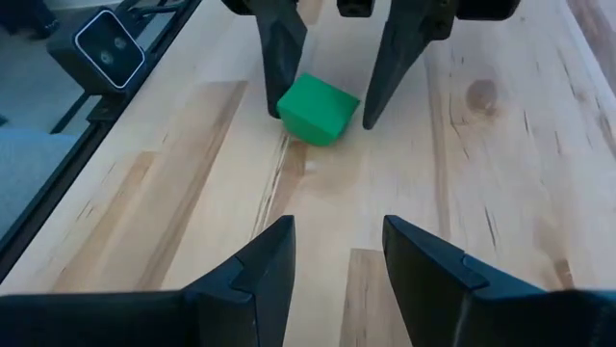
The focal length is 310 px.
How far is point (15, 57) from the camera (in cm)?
221.9
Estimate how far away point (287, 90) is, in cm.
18.4
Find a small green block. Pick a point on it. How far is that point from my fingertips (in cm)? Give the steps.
Where the fingertips would meet: pixel (344, 228), depth ≈ 10.9 cm
Small green block: pixel (318, 107), depth ≈ 17.1 cm
Forward = object depth - fingertip depth = 17.1 - 10.9 = 6.2 cm
Right of the fingertips ≈ -0.8 cm
Down from the fingertips ≈ -5.5 cm
Total distance = √(forward² + right² + down²) = √(6.2² + (-0.8)² + (-5.5)²) = 8.3 cm
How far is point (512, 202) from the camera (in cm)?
14.4
